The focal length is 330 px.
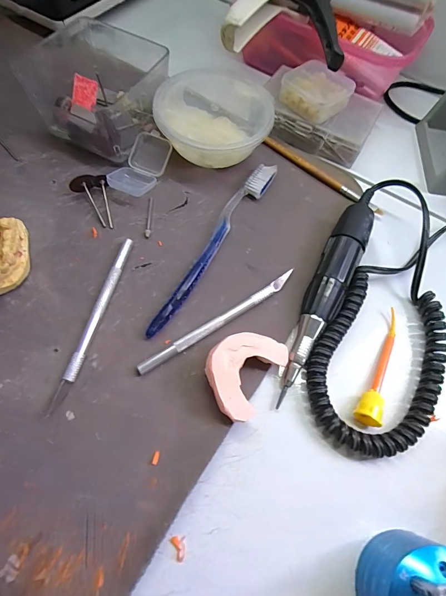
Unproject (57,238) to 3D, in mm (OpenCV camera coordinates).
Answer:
(-137, -49, 269)

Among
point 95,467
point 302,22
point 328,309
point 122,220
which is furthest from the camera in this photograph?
point 302,22

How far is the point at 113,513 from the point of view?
193 mm

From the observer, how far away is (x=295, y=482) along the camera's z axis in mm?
207

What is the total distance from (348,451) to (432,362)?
8.8 cm

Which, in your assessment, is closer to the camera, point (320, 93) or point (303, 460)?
point (303, 460)

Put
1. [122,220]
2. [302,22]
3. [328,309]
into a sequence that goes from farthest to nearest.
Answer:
1. [302,22]
2. [122,220]
3. [328,309]

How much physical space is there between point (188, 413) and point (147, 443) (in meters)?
0.032

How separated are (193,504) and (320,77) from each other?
0.370 meters

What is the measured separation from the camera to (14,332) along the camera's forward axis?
0.233 m

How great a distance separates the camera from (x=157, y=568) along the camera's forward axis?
18.5cm

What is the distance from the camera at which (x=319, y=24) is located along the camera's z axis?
11.52 inches

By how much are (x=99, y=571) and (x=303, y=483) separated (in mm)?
127

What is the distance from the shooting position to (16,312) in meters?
0.240

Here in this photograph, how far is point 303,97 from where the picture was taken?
11.87 inches

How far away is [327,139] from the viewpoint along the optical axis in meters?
0.315

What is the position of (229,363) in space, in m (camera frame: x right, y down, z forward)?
(0.004, 0.042, 0.212)

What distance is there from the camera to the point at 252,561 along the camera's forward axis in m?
0.189

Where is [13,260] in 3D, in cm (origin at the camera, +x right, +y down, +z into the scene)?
(-15.2, -2.7, 23.7)

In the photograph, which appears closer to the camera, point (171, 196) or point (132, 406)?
point (132, 406)

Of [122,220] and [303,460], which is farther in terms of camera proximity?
[122,220]

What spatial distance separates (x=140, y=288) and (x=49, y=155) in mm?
166

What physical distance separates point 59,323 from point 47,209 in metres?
0.108
